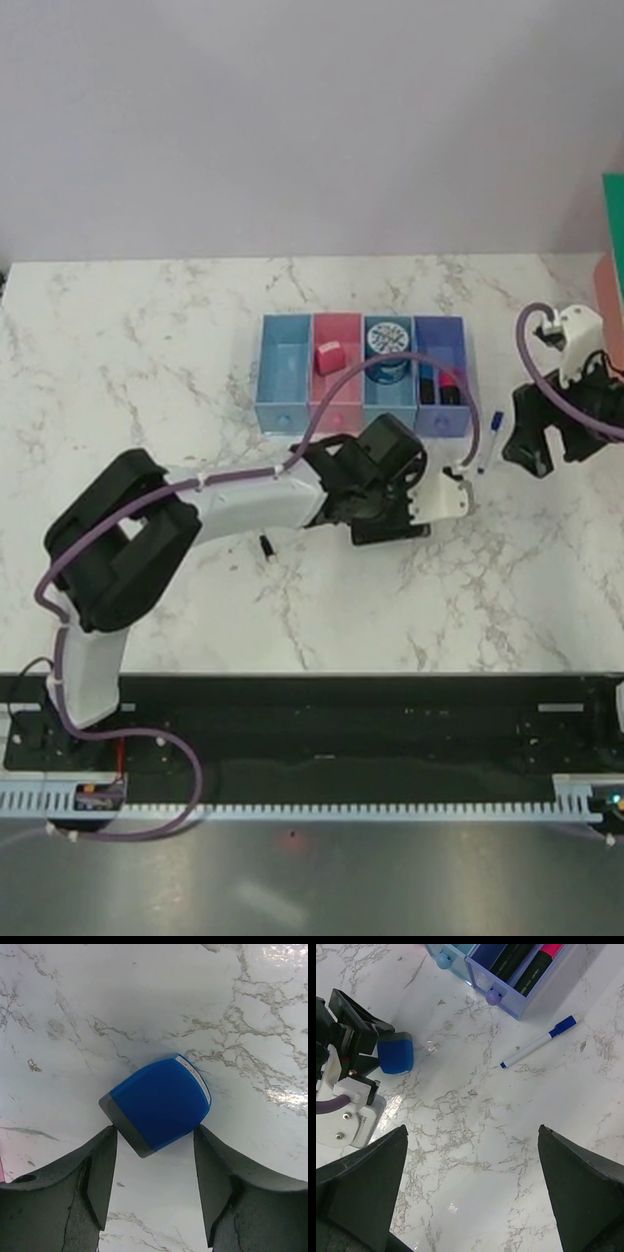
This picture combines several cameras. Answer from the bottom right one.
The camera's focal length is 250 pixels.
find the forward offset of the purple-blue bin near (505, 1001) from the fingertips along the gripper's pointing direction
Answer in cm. Looks like 19 cm.
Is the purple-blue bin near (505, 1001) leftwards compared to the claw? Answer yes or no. No
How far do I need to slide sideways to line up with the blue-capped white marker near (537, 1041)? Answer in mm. Something like 81 mm right.
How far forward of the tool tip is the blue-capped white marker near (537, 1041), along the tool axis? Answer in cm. 18 cm forward.
